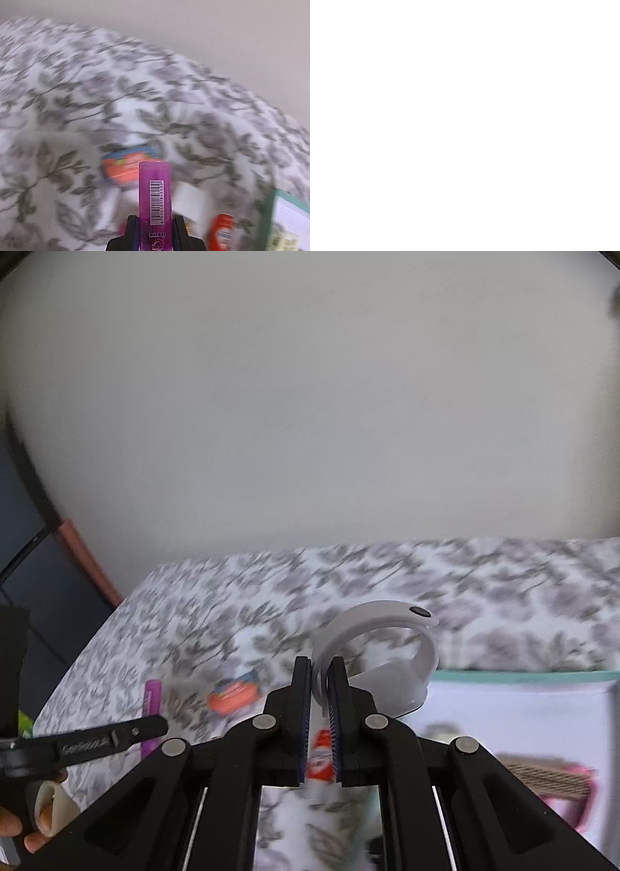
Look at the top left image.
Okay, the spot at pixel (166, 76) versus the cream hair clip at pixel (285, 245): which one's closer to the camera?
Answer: cream hair clip at pixel (285, 245)
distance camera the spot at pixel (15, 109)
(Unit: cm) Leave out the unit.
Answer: 28
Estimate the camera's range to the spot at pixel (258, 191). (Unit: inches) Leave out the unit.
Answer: 11
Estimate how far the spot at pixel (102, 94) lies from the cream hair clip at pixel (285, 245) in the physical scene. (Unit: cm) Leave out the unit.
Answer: 37
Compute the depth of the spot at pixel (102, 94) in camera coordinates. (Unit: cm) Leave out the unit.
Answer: 34
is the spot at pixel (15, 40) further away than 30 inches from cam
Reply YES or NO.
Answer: NO
